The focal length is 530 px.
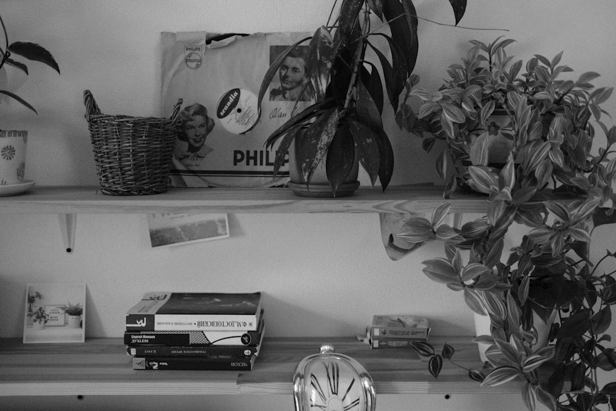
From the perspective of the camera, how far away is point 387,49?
130cm

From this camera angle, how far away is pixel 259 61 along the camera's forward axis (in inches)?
50.9

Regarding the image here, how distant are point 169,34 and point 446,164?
0.73m

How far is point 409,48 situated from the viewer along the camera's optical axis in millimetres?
1084

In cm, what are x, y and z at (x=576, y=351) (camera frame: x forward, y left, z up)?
(109, -55, -30)

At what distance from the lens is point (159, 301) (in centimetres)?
128

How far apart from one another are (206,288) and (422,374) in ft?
1.88

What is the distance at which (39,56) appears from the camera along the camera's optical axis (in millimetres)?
1145

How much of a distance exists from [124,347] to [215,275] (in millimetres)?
279

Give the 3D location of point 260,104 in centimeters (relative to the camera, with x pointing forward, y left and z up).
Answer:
(111, 10, 21)

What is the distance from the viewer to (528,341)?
104 cm

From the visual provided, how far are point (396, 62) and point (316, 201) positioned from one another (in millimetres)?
326

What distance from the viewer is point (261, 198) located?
3.61 ft

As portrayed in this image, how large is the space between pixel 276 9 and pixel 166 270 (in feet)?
2.32

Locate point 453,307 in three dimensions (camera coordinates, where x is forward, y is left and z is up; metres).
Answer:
(1.38, -0.38, -0.26)

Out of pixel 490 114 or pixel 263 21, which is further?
pixel 263 21

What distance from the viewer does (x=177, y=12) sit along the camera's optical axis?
4.24ft

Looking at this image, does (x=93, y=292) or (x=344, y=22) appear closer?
(x=344, y=22)

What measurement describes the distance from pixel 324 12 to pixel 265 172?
1.36 feet

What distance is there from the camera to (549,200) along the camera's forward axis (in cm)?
101

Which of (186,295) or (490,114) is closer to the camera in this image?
(490,114)
